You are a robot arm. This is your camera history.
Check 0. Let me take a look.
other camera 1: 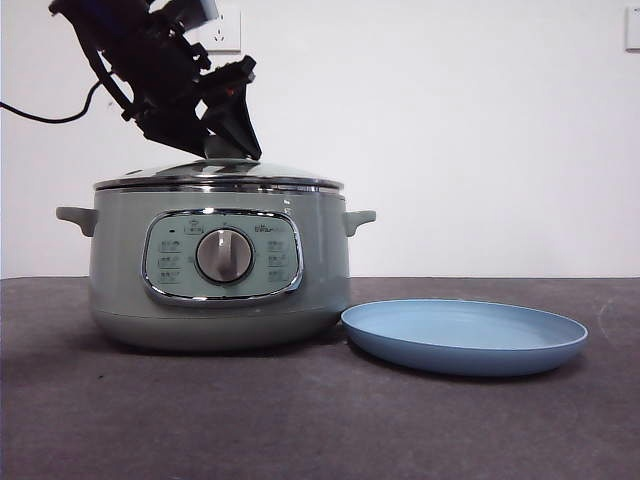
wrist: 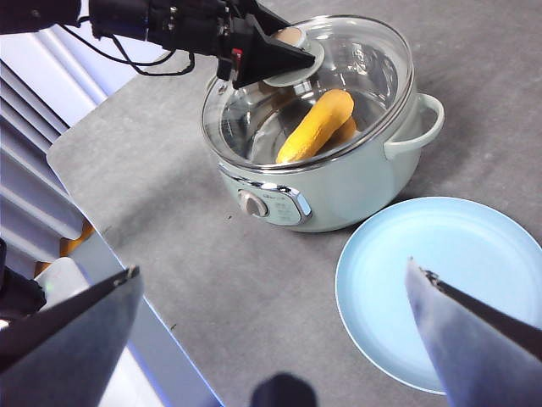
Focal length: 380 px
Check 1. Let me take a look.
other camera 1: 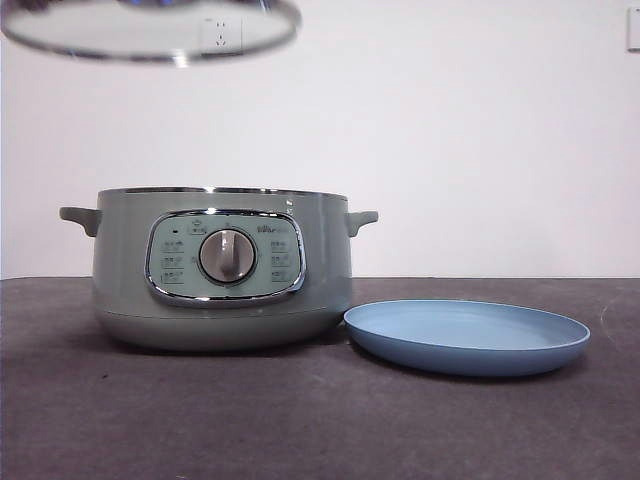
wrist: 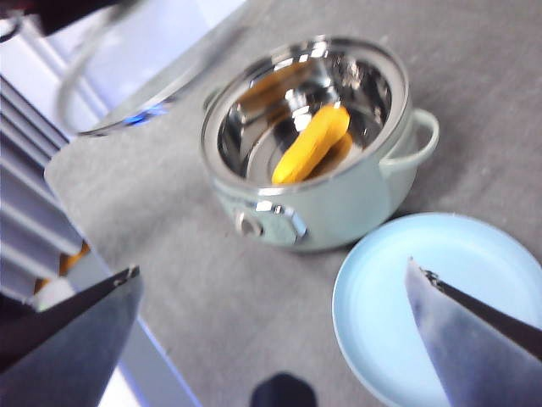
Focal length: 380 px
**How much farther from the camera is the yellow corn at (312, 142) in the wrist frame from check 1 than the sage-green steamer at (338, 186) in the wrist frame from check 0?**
7.6 cm

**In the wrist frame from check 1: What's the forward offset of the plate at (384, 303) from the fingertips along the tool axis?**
22.0 cm

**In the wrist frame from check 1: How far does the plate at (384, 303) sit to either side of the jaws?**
Right 11.2 cm

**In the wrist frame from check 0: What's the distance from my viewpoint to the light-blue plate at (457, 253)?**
40.0 cm

